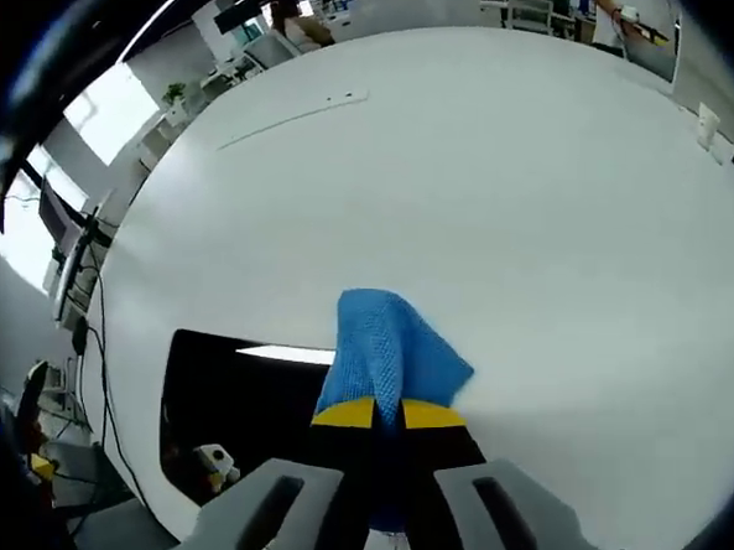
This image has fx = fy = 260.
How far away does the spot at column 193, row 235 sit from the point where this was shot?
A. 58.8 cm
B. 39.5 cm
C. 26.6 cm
C
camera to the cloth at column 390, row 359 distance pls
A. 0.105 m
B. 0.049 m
A
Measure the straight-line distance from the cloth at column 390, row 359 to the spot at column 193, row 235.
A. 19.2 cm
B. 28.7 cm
B
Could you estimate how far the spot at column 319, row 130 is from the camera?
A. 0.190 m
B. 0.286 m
B
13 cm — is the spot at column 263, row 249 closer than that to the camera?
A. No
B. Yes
A
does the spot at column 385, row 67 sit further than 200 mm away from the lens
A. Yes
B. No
A
